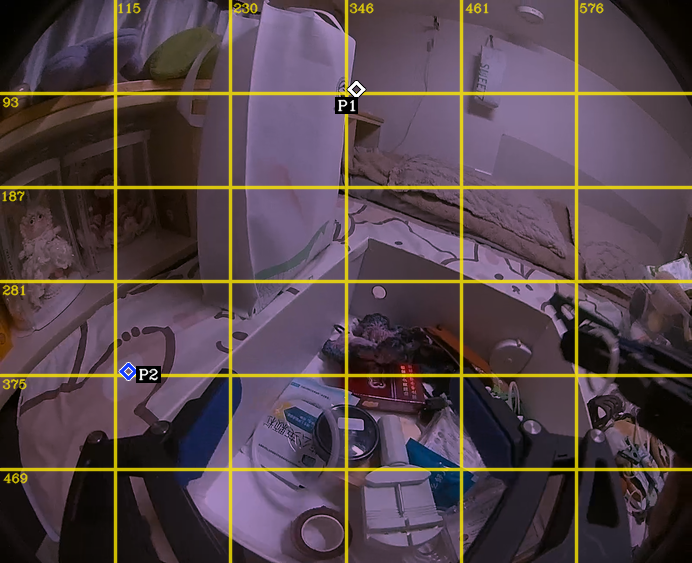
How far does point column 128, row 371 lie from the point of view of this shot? 0.204 metres
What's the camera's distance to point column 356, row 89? 1.013 metres
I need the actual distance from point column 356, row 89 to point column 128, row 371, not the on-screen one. 1.394 metres
